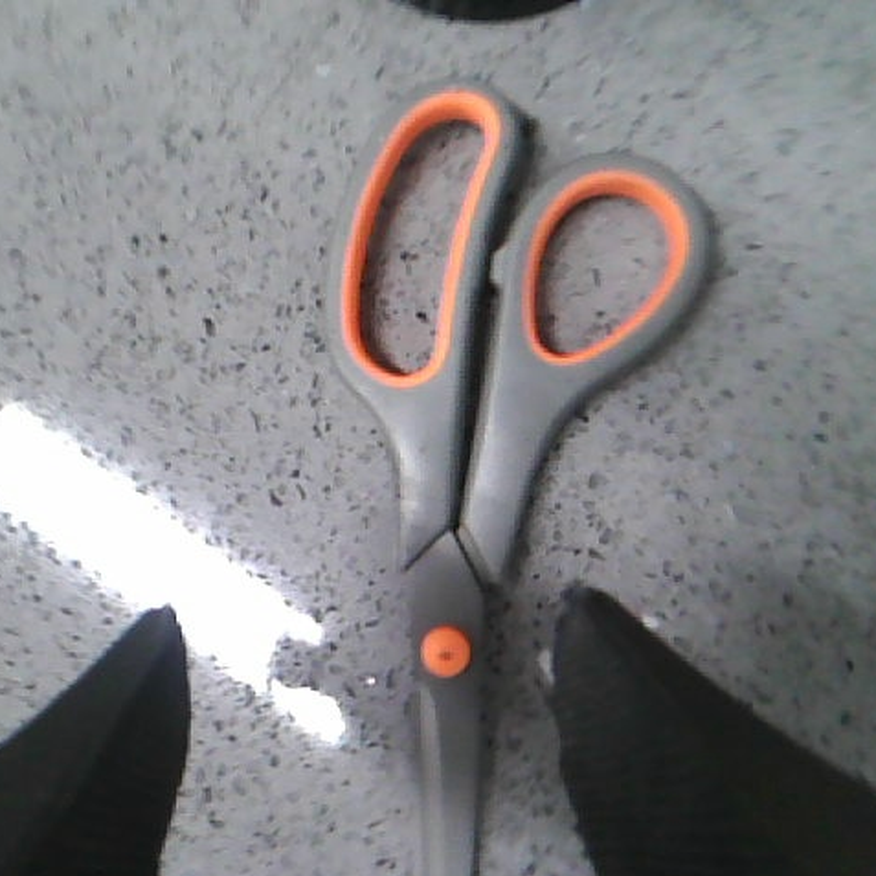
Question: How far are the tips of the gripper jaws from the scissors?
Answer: 8.1 centimetres.

